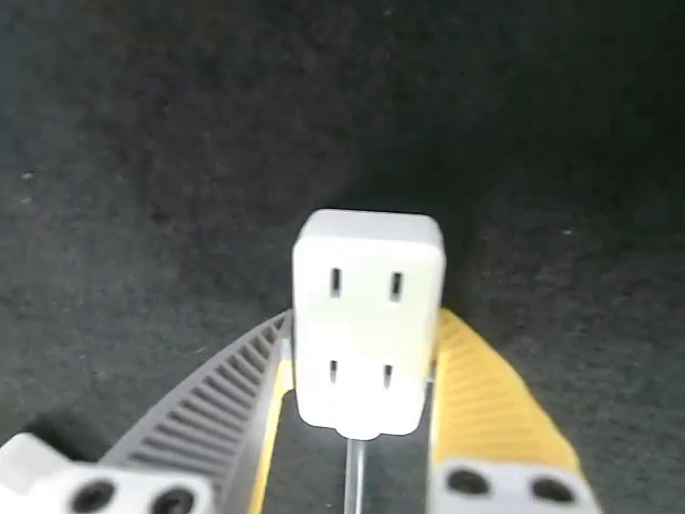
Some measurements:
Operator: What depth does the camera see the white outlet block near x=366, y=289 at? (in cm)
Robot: 10.2 centimetres.
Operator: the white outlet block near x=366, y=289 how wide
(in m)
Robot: 0.030 metres.
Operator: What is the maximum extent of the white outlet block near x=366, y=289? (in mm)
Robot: 56 millimetres.
